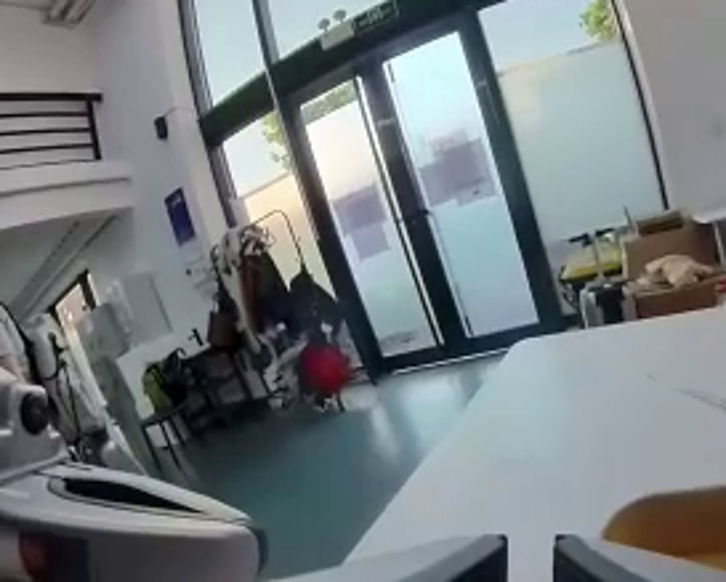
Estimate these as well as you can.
**Which object, pixel column 376, row 293 or pixel column 570, row 325, has more distance to the camera?
a: pixel column 376, row 293
b: pixel column 570, row 325**
a

**Is pixel column 429, row 463 farther from the camera than pixel column 562, row 62, or is it the other way around?
a: pixel column 562, row 62
b: pixel column 429, row 463**
a

**camera to pixel column 251, row 97 distance pls
a: 5.7 m
b: 3.5 m**
b

**Is pixel column 570, row 94 farther from the camera than pixel column 711, row 211, or is it the other way around?
a: pixel column 711, row 211
b: pixel column 570, row 94**
b

**How far are pixel column 251, row 97 and pixel column 429, row 463 from each other?
a: 37.6 m
b: 3.7 m
c: 17.4 m
d: 8.1 m**
b

